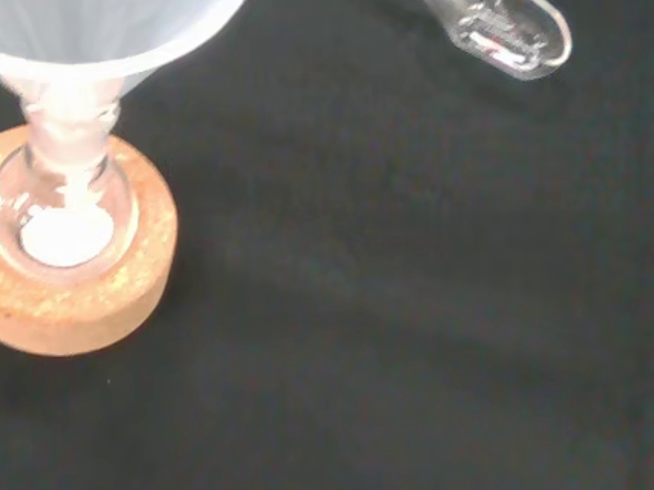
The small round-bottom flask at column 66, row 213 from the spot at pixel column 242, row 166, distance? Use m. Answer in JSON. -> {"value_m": 0.101}
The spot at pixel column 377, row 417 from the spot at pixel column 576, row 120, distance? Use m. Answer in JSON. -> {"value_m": 0.186}
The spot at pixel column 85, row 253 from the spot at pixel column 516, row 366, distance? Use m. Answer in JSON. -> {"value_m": 0.175}
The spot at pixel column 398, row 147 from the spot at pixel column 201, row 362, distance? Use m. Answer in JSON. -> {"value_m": 0.136}
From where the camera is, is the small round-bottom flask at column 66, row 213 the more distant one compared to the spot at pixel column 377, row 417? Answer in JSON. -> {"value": false}
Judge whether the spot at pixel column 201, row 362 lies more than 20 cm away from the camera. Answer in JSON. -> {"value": true}
